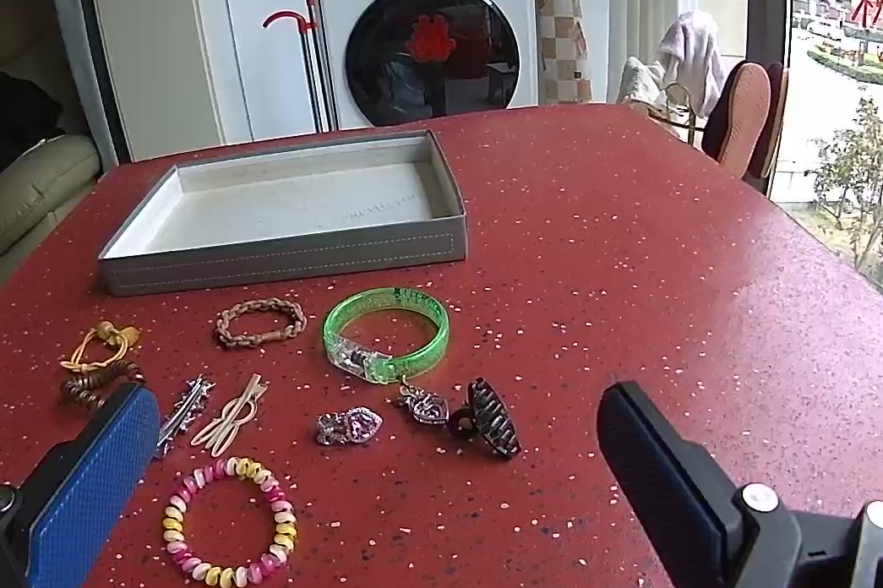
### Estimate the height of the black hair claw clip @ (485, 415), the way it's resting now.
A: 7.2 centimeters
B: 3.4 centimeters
B: 3.4 centimeters

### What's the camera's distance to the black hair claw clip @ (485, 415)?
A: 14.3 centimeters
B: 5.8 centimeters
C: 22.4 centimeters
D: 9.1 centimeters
C: 22.4 centimeters

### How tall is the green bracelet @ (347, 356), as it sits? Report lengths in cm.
1.5 centimeters

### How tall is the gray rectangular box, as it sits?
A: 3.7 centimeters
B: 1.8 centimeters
A: 3.7 centimeters

